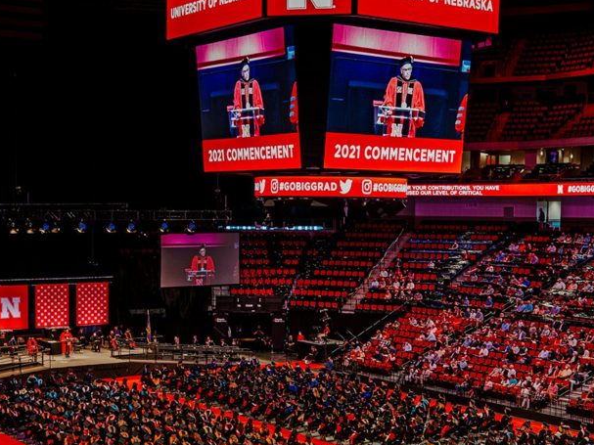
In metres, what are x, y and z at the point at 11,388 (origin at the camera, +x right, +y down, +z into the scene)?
(-9.62, 5.60, 28.83)

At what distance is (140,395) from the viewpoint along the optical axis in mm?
26141

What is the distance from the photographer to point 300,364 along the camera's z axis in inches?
1470

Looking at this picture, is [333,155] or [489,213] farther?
[489,213]

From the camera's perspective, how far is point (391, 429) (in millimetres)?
23378

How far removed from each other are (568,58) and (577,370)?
22.2m

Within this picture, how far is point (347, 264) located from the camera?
43333 mm

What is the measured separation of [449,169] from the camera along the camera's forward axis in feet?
87.8

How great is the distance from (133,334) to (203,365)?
846 cm

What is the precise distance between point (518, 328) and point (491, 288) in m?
4.25

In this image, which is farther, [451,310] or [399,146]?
[451,310]

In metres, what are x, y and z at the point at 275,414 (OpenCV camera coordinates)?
(-0.67, 5.91, 26.64)

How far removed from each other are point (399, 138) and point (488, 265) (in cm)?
1539

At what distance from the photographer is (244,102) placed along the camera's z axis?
2631 centimetres

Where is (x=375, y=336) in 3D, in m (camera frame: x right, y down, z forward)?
(3.30, 4.84, 36.75)

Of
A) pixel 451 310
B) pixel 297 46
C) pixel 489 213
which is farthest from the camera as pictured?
pixel 489 213

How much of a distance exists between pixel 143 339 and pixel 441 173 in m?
19.9

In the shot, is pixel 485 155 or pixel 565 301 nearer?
pixel 565 301

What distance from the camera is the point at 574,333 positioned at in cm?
3166

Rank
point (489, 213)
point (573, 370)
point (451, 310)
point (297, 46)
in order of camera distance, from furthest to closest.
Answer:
point (489, 213)
point (451, 310)
point (573, 370)
point (297, 46)

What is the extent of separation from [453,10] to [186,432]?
46.1 ft

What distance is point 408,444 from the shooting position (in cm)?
2343

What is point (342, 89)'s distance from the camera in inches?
973
